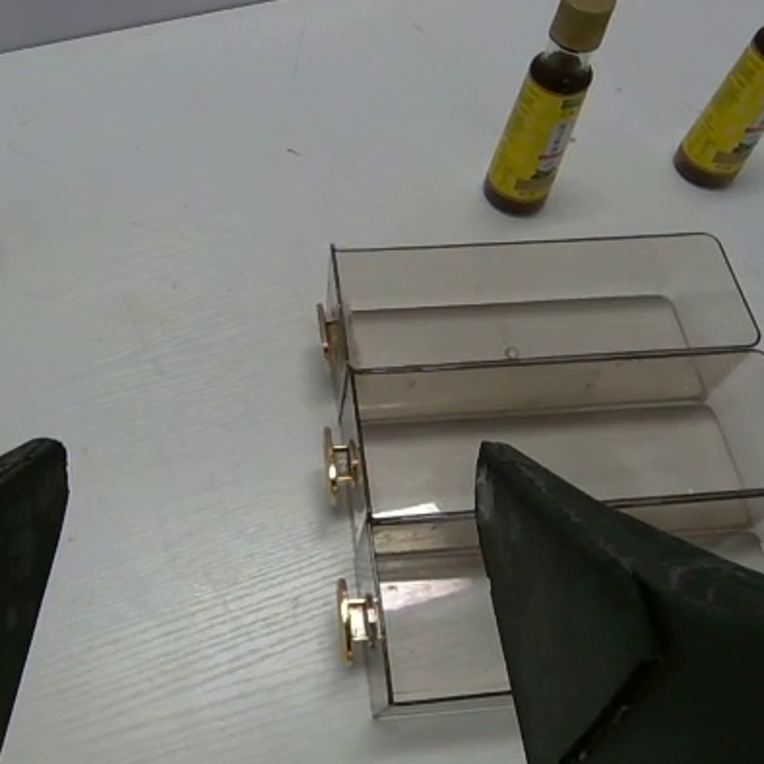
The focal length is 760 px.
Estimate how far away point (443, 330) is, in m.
0.474
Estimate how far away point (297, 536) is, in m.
0.409
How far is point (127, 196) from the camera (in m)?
0.524
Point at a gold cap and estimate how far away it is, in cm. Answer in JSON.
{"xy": [586, 6], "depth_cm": 39.6}
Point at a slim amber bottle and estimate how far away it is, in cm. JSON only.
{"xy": [755, 94], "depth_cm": 47.2}
